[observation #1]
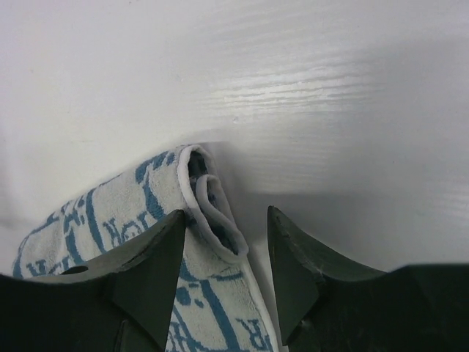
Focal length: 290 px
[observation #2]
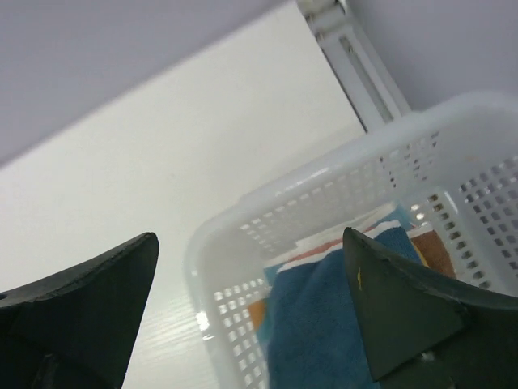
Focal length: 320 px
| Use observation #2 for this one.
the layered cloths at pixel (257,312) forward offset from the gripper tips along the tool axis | 1.2 cm |
